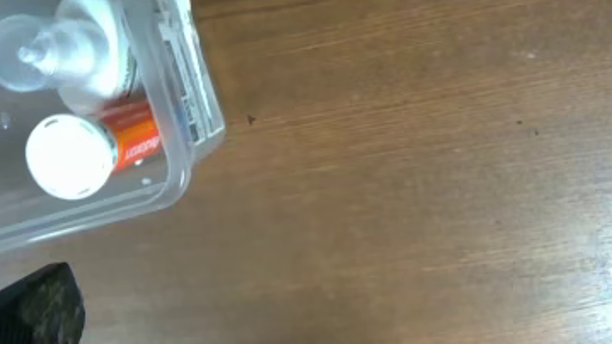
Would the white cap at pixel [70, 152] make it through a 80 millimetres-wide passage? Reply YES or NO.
YES
